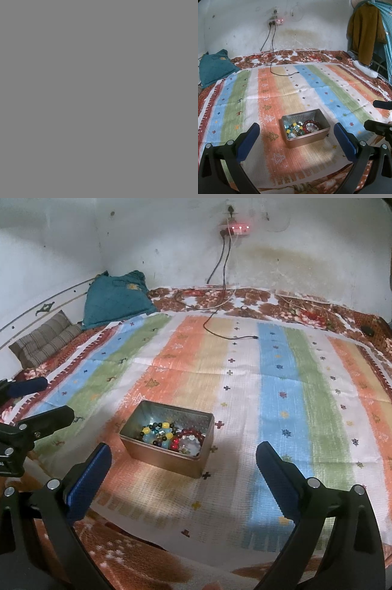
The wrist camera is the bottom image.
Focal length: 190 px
camera depth of the spot at pixel (218, 273): 37.8 inches
the striped cloth at pixel (278, 394) observed depth: 16.6 inches
distance from camera to the flowered bed cover at pixel (293, 304): 32.8 inches
